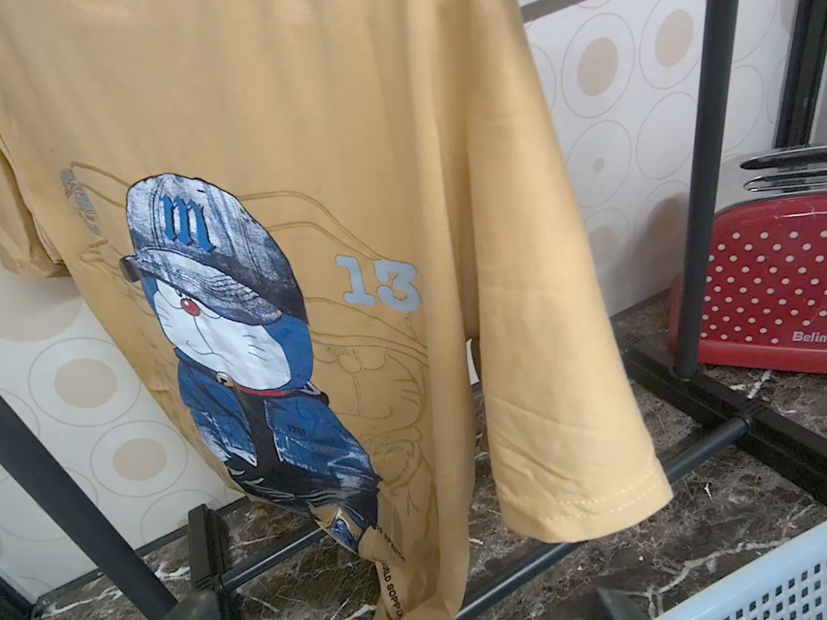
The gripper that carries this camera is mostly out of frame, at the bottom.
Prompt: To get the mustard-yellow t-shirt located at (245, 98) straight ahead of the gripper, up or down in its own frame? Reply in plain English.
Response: For pointing at the mustard-yellow t-shirt located at (245, 98), the required vertical shift in the gripper's own frame is up.

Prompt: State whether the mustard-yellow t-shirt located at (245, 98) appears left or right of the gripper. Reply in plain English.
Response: Relative to the end effector, the mustard-yellow t-shirt located at (245, 98) falls on the left.

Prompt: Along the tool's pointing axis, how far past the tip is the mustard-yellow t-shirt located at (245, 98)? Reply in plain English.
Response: The mustard-yellow t-shirt located at (245, 98) lies ahead of the gripper tips, along the gripper axis, by 0.177 m.

